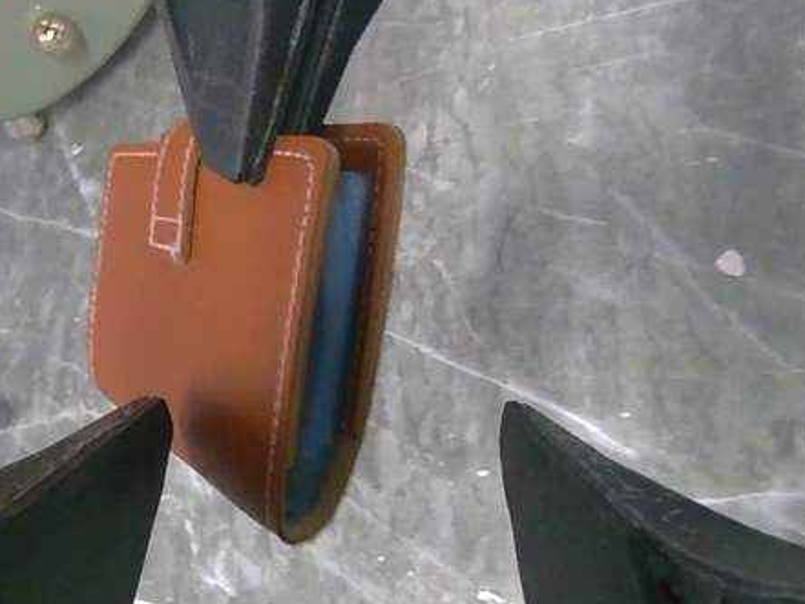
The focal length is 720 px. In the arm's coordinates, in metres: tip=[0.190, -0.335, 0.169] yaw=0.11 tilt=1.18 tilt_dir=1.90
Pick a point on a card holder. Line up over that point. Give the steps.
Card holder: at (238, 333)
Going straight down, the gripper lands at: (367, 425)
Error right in the image ≈ -0.014 m
Error up in the image ≈ 0.016 m
Image right, in the arm's axes = (cos(yaw), sin(yaw)) = (cos(0.11), sin(0.11)) = (0.994, 0.110)
Image up, in the arm's axes = (-sin(yaw), cos(yaw)) = (-0.110, 0.994)
Move = error right × image right + error up × image up = -0.014 × (0.994, 0.110) + 0.016 × (-0.110, 0.994) = (-0.016, 0.014) m
Target = tip + move = (0.190, -0.335) + (-0.016, 0.014) = (0.174, -0.321) m
Length of the move = √((-0.016)² + 0.014²) = 0.021 m
Already lined up (within 0.02 m)? 0.021 ≥ 0.02, so no
